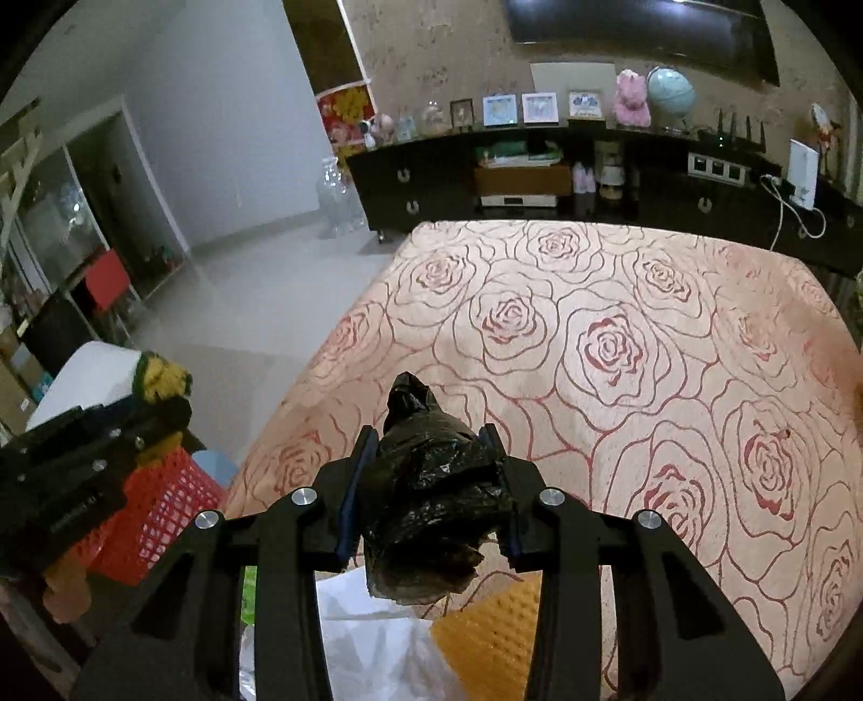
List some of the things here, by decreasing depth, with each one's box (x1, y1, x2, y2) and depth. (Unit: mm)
1. black tv cabinet: [348, 123, 863, 278]; 1186 mm
2. picture frame: [395, 114, 418, 143]; 1104 mm
3. picture frame: [450, 98, 475, 132]; 969 mm
4. picture frame: [483, 94, 518, 127]; 915 mm
5. picture frame: [522, 92, 559, 124]; 854 mm
6. picture frame: [568, 90, 605, 121]; 776 mm

